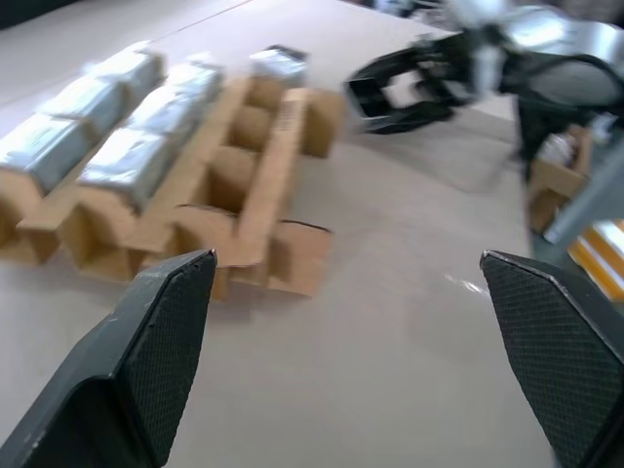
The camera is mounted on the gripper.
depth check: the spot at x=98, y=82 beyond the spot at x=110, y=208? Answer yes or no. Yes
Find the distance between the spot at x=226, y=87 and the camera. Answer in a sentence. The estimated depth of the spot at x=226, y=87 from the camera is 0.274 m.
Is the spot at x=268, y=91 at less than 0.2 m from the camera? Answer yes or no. No
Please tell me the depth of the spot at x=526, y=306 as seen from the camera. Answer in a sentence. As far as I can tell, the spot at x=526, y=306 is 0.081 m from the camera.
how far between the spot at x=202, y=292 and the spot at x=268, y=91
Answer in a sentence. The segment joining the spot at x=202, y=292 and the spot at x=268, y=91 has a length of 0.220 m.
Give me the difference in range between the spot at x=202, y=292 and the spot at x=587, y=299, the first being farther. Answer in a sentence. Taking the spot at x=587, y=299 as the reference, the spot at x=202, y=292 is farther away by 0.024 m.
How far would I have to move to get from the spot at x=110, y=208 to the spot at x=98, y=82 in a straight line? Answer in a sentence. Between the spot at x=110, y=208 and the spot at x=98, y=82, the distance is 0.113 m.
